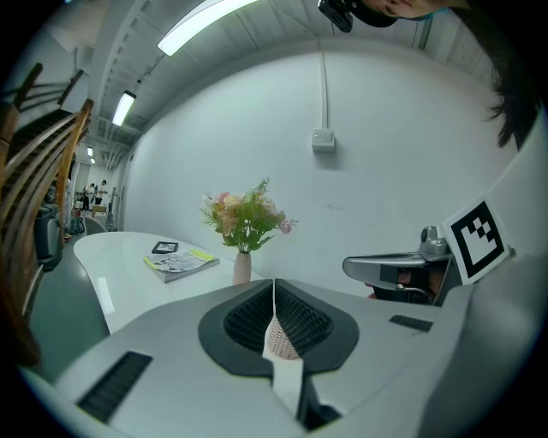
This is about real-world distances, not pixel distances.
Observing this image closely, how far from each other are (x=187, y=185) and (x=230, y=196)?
76.8cm

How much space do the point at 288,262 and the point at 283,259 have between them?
0.079ft

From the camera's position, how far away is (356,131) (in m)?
0.44

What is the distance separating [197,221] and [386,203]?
3.244 feet

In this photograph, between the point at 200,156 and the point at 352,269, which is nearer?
the point at 352,269

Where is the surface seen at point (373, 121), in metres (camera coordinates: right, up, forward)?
(0.442, 0.433, 0.412)

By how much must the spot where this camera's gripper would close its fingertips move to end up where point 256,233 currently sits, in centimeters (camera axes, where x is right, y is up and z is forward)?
(-6.1, 0.6, 26.1)

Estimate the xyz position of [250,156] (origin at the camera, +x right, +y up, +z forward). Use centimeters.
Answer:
(-12.5, 31.8, 62.4)

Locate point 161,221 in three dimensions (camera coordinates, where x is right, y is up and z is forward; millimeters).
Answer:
(-1055, -41, 980)

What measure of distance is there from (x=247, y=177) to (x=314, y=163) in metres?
0.32

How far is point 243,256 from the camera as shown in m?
0.39

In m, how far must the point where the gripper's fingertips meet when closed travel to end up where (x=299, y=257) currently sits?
0.42

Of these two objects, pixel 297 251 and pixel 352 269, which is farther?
pixel 297 251

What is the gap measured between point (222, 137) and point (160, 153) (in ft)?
3.68

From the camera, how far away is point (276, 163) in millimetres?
568

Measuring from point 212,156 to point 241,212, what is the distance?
635mm

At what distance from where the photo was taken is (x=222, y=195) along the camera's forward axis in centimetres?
32.0

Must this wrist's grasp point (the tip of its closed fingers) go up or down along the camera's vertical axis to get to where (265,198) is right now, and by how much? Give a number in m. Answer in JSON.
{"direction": "up", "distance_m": 0.104}

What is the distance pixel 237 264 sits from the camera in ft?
1.28

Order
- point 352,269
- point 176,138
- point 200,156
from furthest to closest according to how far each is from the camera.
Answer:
1. point 176,138
2. point 200,156
3. point 352,269

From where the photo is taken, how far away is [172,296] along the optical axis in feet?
0.91

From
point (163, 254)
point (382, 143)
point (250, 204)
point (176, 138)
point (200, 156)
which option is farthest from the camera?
point (176, 138)

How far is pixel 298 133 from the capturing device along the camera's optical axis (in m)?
0.54

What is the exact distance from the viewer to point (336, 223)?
18.20 inches

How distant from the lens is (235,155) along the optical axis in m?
0.66

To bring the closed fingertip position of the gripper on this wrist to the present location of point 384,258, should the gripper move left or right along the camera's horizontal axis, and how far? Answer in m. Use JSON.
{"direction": "right", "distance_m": 0.118}

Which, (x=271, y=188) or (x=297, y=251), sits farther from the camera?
(x=271, y=188)
